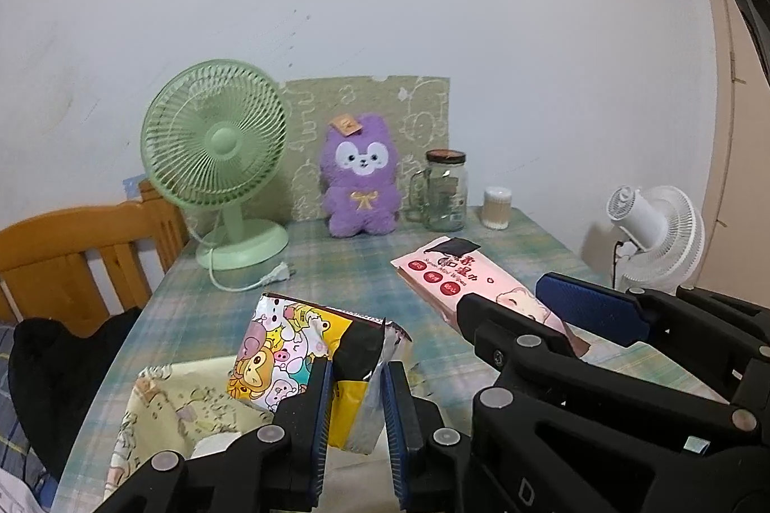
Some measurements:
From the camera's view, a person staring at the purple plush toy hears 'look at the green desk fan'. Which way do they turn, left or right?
left

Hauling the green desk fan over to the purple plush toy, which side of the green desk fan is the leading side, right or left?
right

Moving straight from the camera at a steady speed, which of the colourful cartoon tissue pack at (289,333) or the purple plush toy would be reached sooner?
the colourful cartoon tissue pack

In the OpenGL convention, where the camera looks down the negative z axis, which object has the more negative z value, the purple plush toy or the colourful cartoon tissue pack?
the purple plush toy

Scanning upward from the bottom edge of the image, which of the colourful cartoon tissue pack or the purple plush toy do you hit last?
the purple plush toy

